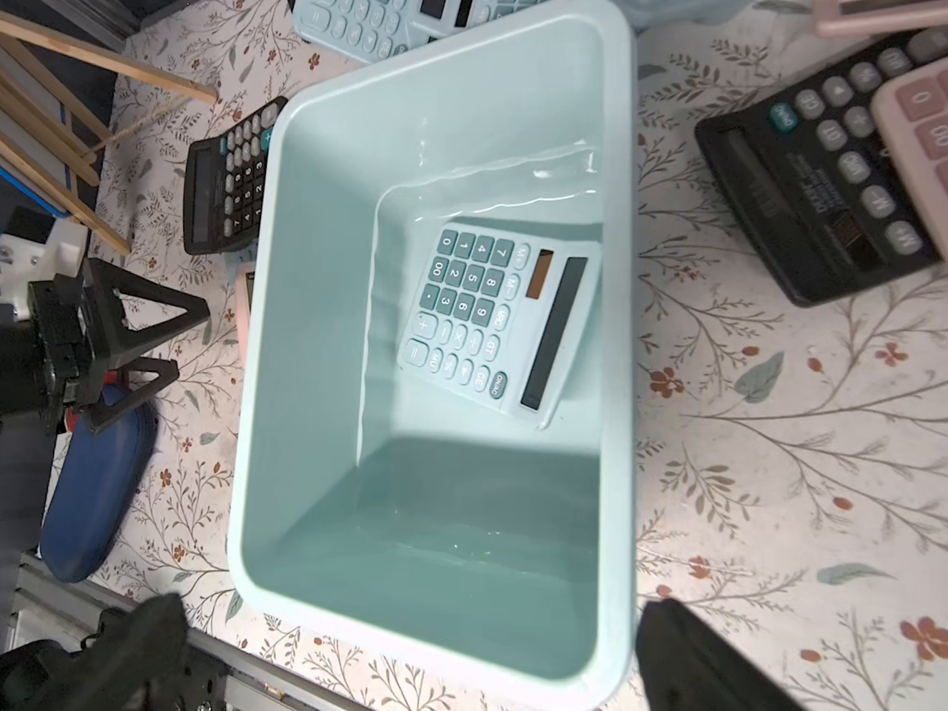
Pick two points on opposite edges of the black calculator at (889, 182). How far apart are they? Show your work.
Real size ~ 12.2 cm
Edges: (834, 63), (927, 265)
Size in pixels = sqrt((927 - 834)**2 + (265 - 63)**2) = 222 px
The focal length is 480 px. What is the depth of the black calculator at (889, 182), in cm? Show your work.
Depth = focal length * real size / size in pixels = 480 * 12.2 / 222 = 26.4 cm
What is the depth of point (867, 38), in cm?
29.1
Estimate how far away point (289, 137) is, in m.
0.309
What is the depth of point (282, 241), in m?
0.305
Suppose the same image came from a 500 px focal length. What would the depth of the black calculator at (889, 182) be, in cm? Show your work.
Depth = focal length * real size / size in pixels = 500 * 12.2 / 222 = 27.5 cm
